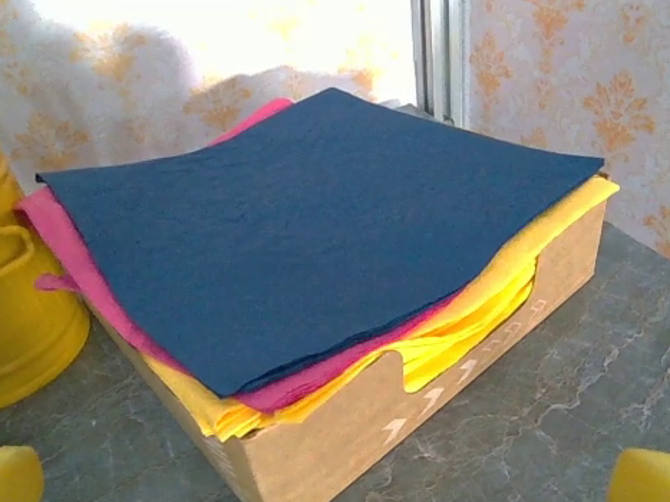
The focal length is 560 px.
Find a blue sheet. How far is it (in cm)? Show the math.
Position in the image: (270, 248)
Edge pixels: (113, 292), (571, 156)
Size in the image = sqrt((571 - 113)^2 + (292 - 156)^2) = 478 px
Physical size ≈ 20.9 cm
Distance = focal length * physical size / size in the image = 560 * 20.9 / 478 = 24.5 cm
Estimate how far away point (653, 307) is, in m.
0.26
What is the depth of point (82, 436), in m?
0.25
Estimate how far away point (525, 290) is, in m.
0.23
